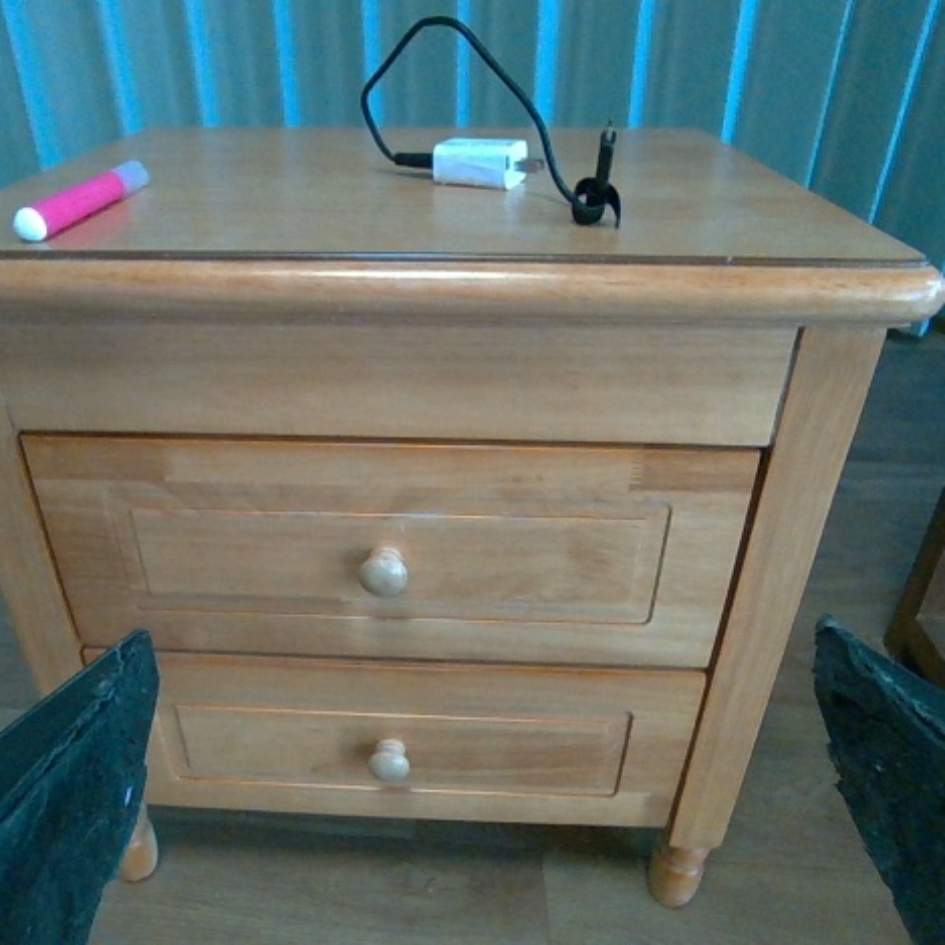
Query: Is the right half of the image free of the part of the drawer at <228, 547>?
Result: Yes.
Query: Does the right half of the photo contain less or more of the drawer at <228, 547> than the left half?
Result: Less.
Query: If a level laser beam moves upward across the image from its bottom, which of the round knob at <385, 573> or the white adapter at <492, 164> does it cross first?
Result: The round knob.
